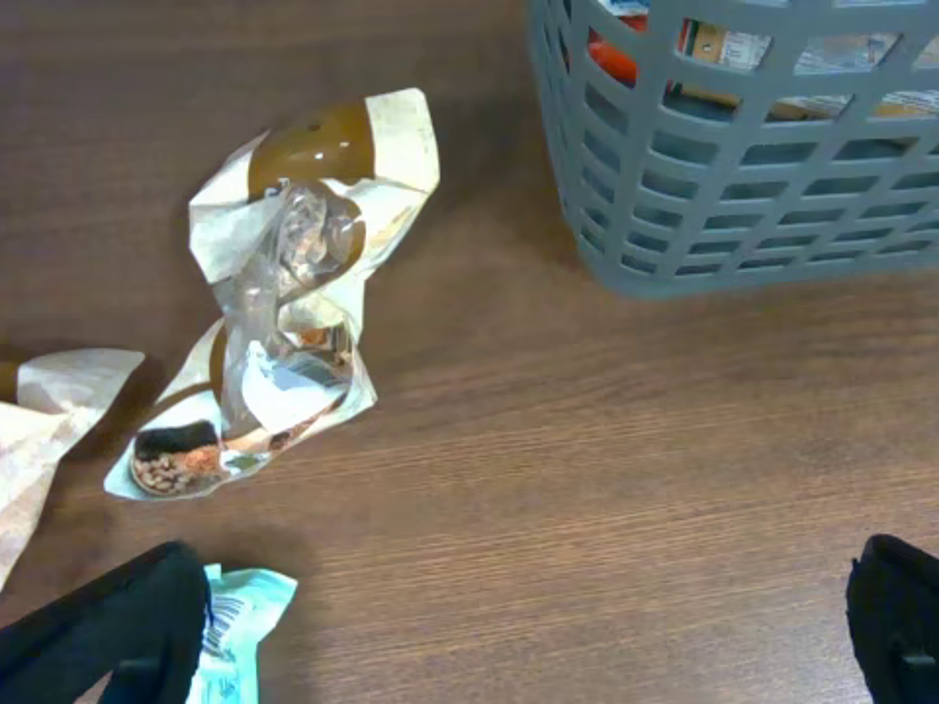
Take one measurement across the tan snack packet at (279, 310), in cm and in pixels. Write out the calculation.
Real size ≈ 19.5 cm
Edge pixels: (227, 481), (342, 105)
Size in pixels = sqrt((342 - 227)^2 + (481 - 105)^2) = 393 px
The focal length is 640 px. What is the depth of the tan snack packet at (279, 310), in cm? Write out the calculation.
Depth = focal length * real size / size in pixels = 640 * 19.5 / 393 = 31.8 cm
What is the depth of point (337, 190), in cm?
30.3
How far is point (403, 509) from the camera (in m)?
0.300
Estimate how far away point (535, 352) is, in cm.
33.5
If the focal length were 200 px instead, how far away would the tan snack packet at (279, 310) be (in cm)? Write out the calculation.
Depth = focal length * real size / size in pixels = 200 * 19.5 / 393 = 9.9 cm
